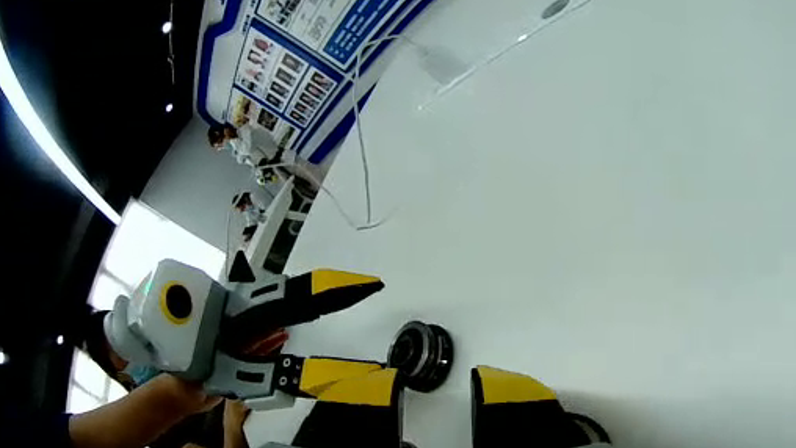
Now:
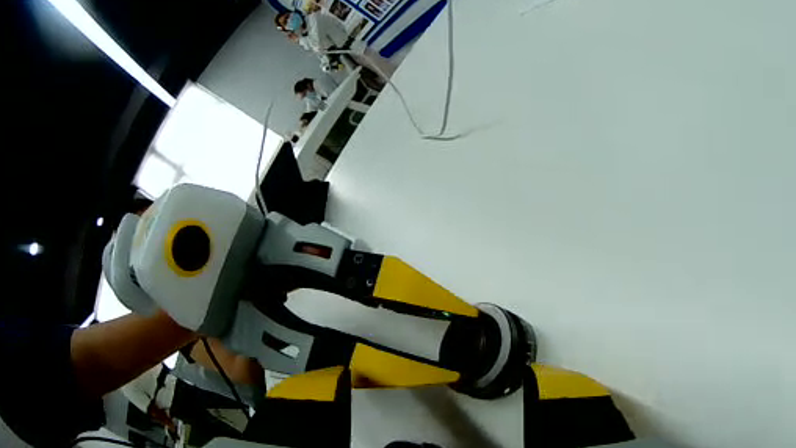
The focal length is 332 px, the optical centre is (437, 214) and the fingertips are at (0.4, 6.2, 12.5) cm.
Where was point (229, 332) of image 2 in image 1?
[210, 376]
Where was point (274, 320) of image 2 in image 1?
[244, 360]
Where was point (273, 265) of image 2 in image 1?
[238, 315]
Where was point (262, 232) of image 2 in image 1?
[225, 297]
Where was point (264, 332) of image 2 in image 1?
[237, 371]
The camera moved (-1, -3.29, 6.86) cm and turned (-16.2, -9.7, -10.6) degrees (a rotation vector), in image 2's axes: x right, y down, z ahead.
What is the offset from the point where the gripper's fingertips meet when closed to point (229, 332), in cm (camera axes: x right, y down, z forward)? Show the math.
In image 1: (210, 376)
Lens distortion: too large to triangulate
Estimated depth ≈ 14.2 cm
Right of the camera ≈ -10.9 cm
Down from the camera ≈ 6.2 cm
Offset = (right, down, depth) - fingertips = (-10.9, 6.2, 14.2) - (0.4, 6.2, 12.5) = (-11.3, 0.0, 1.7) cm
If I closed now, would that point be between the fingertips? no
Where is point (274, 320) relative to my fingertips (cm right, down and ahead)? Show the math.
In image 1: (244, 360)
Lens distortion: too large to triangulate
Estimated depth ≈ 14.3 cm
Right of the camera ≈ -7.9 cm
Down from the camera ≈ 5.2 cm
Offset = (right, down, depth) - fingertips = (-7.9, 5.2, 14.3) - (0.4, 6.2, 12.5) = (-8.3, -1.0, 1.8) cm
If I closed now, would that point be between the fingertips? no
